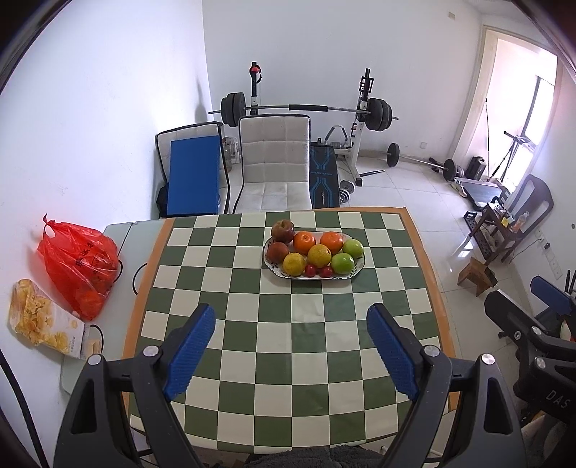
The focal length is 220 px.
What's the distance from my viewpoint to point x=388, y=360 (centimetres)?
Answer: 8.6
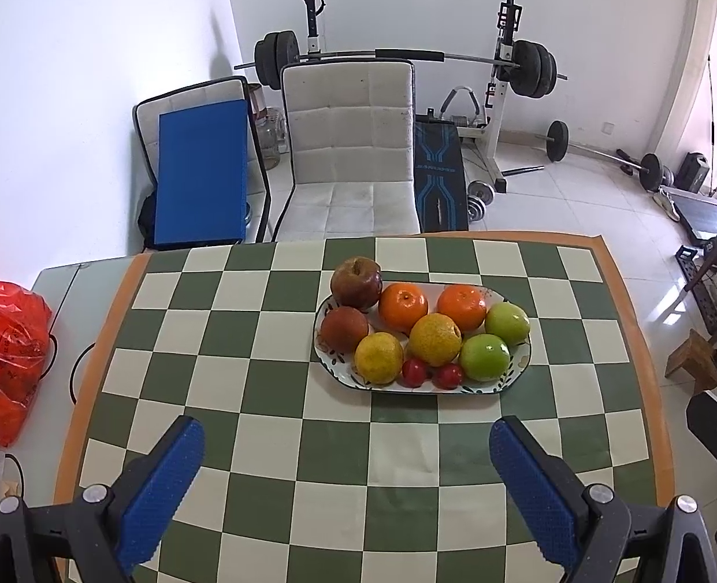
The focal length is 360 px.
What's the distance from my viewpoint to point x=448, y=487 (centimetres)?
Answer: 34.3
